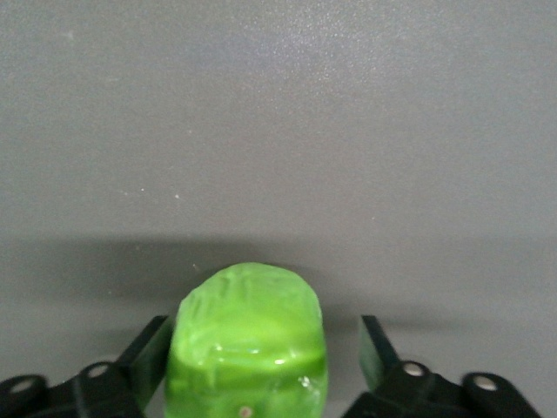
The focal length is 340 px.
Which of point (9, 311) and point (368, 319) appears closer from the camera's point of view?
point (368, 319)

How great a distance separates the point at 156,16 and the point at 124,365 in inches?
5.73

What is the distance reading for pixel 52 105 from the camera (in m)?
0.155

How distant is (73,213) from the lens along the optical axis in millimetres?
164

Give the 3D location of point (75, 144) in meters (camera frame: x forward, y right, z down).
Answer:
(0.158, -0.097, -0.031)

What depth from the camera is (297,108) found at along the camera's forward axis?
0.162 meters

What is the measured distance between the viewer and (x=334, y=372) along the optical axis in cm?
18.9

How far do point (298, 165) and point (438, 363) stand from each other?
140mm

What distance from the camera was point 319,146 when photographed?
166 millimetres

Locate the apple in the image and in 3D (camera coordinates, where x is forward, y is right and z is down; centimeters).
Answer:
(247,340), at (11.3, -1.1, 4.4)

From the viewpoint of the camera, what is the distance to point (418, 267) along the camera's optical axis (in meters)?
0.181

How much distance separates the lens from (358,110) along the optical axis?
0.164 m

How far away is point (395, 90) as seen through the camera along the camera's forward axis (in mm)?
164

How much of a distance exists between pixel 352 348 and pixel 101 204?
153mm

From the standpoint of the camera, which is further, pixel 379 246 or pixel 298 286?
pixel 379 246

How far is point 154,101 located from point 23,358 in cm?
15.1

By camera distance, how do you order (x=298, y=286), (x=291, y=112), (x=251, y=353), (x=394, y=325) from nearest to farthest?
1. (x=251, y=353)
2. (x=298, y=286)
3. (x=291, y=112)
4. (x=394, y=325)

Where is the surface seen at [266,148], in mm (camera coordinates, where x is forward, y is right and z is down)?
(164, -7, -30)
